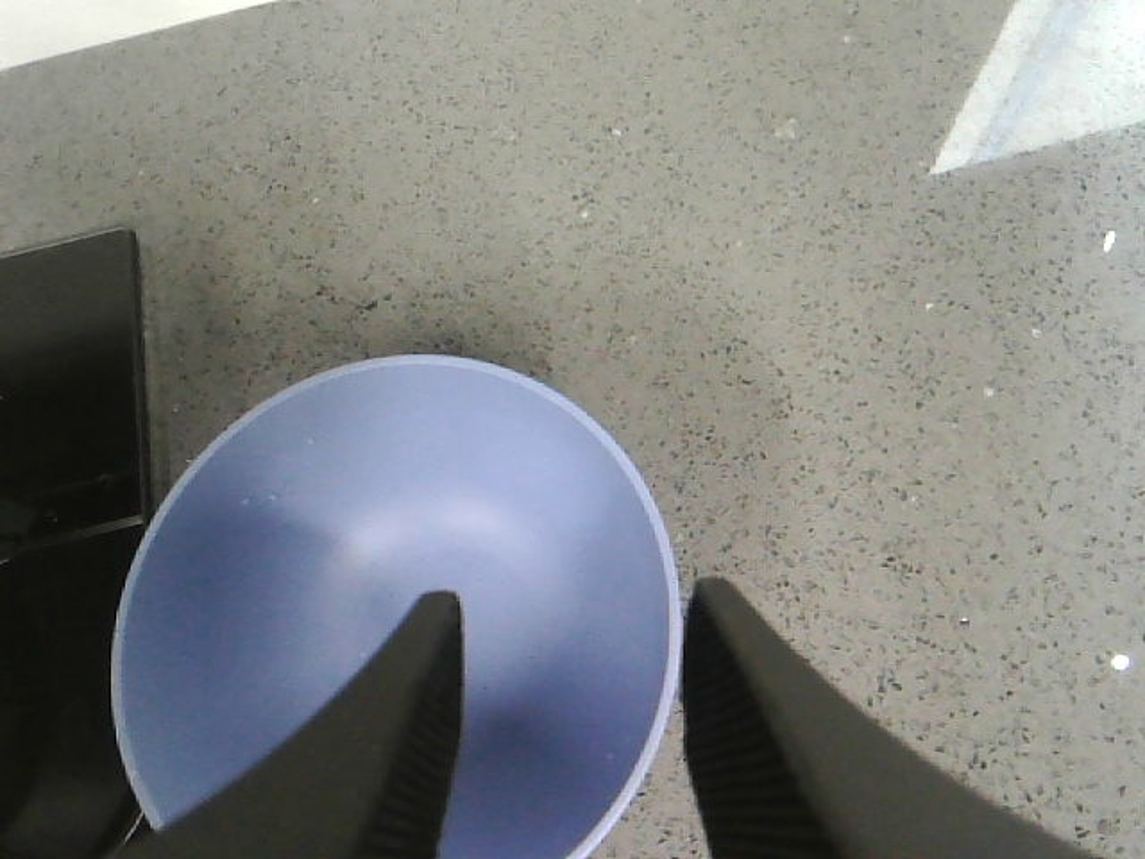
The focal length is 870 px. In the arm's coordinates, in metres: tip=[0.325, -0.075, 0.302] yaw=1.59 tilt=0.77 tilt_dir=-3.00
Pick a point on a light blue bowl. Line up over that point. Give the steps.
Light blue bowl: pixel (387, 482)
Where the gripper would land: (639, 715)
Error right in the picture ≈ -0.082 m
Error up in the picture ≈ 0.080 m
Picture right, in the arm's axes = (cos(yaw), sin(yaw)) = (cos(1.59), sin(1.59)) = (-0.019, 1.000)
Picture up, in the arm's axes = (-sin(yaw), cos(yaw)) = (-1.000, -0.019)
Move = error right × picture right + error up × picture up = -0.082 × (-0.019, 1.000) + 0.080 × (-1.000, -0.019) = (-0.078, -0.084) m
New position = tip + move = (0.325, -0.075) + (-0.078, -0.084) = (0.247, -0.159) m
Length of the move = √((-0.078)² + (-0.084)²) = 0.115 m
Lined up before moving (within 0.02 m)? 0.115 ≥ 0.02, so no
